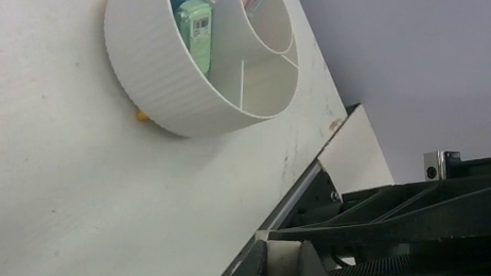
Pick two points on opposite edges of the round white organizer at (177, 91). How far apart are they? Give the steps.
Real span ~ 14.1 cm
Opposite edges: (109, 59), (287, 14)
Span in pixels = sqrt((287 - 109)**2 + (59 - 14)**2) = 184 px
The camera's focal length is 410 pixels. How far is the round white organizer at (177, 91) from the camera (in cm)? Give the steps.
Distance from the camera = focal length * real span / span in pixels = 410 * 14.1 / 184 = 31.4 cm
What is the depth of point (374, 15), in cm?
61.0
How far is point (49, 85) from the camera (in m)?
0.28
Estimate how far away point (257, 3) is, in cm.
30.7
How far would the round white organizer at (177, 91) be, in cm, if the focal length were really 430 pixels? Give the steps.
Distance from the camera = focal length * real span / span in pixels = 430 * 14.1 / 184 = 33.0 cm
